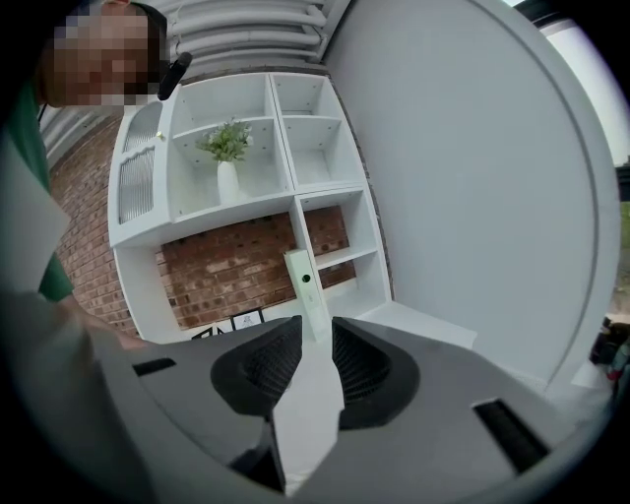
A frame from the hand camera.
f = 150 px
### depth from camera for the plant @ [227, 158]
It's about 0.446 m away.

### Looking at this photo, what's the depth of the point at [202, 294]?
Its depth is about 0.650 m.

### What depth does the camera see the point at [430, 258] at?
Roughly 0.689 m.

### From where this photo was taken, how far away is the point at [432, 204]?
0.607 m from the camera.

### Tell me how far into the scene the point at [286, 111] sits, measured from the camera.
Its depth is about 0.703 m.

